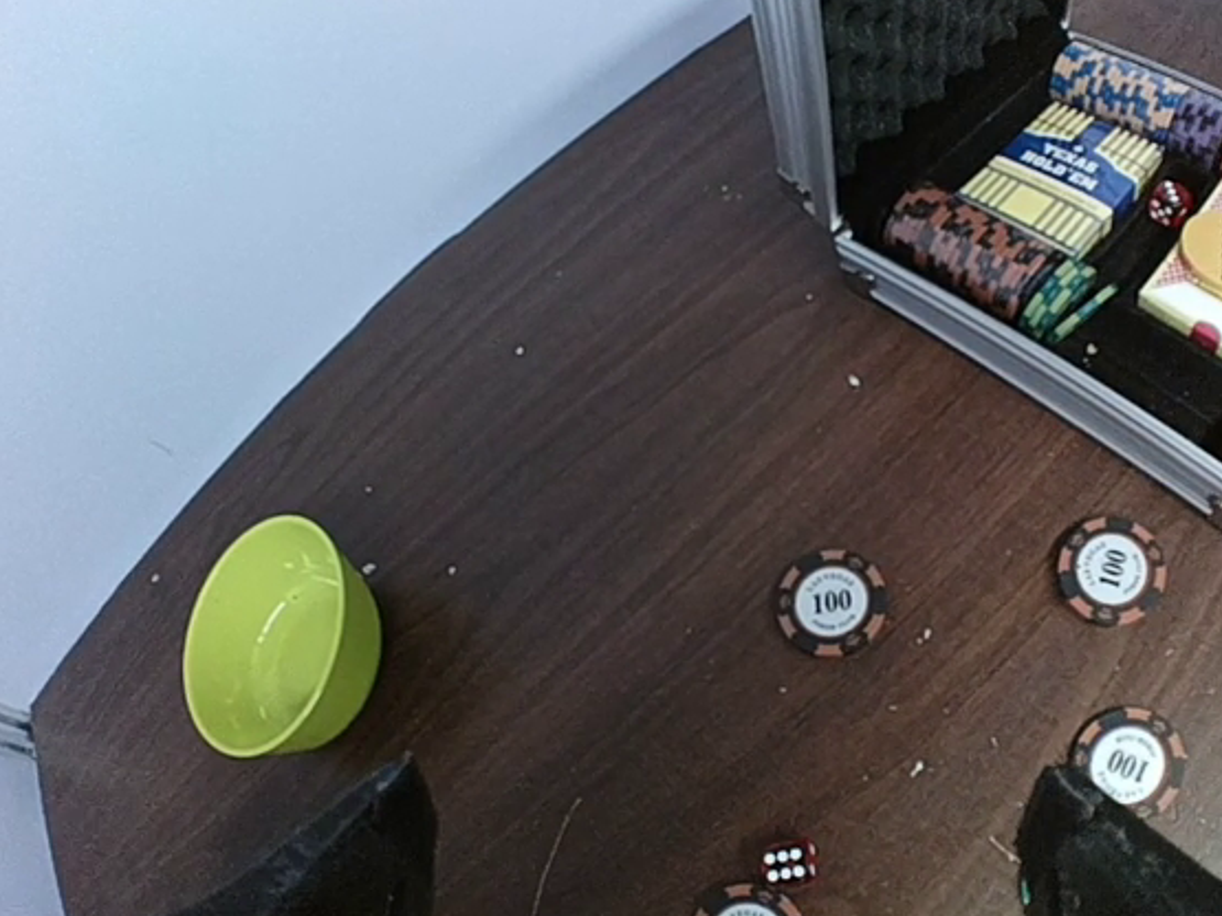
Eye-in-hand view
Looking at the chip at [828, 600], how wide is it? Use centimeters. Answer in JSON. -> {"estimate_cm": 4.1}
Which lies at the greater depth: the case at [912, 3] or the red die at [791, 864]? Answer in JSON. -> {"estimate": "case"}
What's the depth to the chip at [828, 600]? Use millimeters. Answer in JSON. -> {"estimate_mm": 262}
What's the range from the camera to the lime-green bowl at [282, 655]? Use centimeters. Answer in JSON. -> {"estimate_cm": 31.5}
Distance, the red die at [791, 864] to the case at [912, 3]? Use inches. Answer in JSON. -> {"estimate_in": 12.7}
